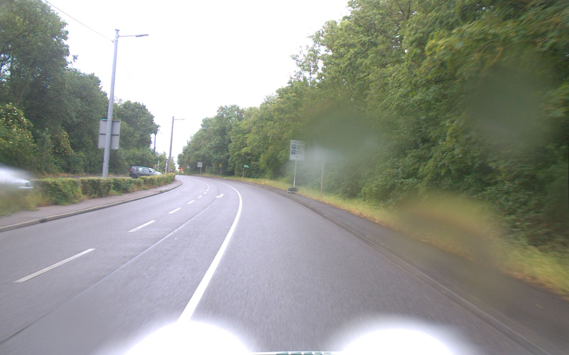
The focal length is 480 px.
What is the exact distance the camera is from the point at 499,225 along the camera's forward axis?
13.0 m

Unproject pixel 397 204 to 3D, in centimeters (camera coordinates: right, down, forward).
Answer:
(506, 131, 2227)

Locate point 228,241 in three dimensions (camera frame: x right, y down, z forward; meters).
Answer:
(-1.42, 1.48, 11.11)

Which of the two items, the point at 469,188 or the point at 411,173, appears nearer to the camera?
the point at 469,188

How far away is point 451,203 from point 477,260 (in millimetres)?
8575

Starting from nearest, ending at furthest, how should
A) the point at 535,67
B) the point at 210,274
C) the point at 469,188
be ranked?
1. the point at 210,274
2. the point at 535,67
3. the point at 469,188

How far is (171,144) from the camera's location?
6510cm

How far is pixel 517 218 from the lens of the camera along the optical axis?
12180mm

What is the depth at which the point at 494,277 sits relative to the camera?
22.9 ft

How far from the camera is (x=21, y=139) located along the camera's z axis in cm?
4291

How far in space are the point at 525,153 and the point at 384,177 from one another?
9.77m

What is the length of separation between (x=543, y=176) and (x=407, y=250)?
3.39 m

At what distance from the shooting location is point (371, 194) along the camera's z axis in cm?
2343

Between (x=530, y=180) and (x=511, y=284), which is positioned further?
(x=530, y=180)

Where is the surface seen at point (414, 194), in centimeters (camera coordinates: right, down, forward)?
(510, 76, 1943)

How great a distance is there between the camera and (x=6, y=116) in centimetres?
4462

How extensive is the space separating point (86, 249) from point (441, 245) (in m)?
7.40

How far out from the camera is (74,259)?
8628 millimetres

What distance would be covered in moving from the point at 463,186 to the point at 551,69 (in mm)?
4259

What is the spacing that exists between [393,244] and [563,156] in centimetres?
372

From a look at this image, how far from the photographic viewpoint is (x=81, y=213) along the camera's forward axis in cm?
1750

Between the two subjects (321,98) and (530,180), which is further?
(321,98)

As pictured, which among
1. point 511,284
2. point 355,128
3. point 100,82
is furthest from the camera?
point 100,82
